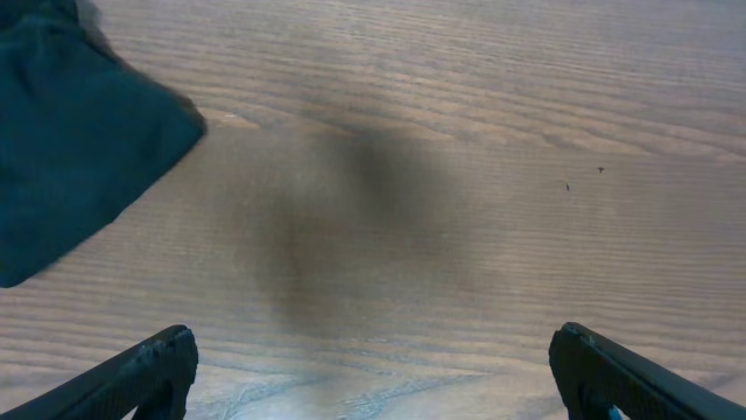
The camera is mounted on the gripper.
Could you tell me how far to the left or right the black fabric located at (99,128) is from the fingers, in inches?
Left by 7.1 inches
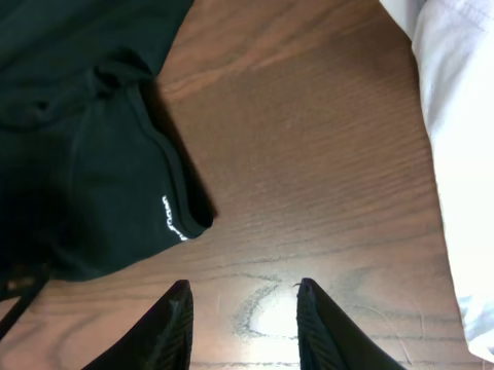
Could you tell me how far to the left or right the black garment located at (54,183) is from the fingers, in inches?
Left by 8.0 inches
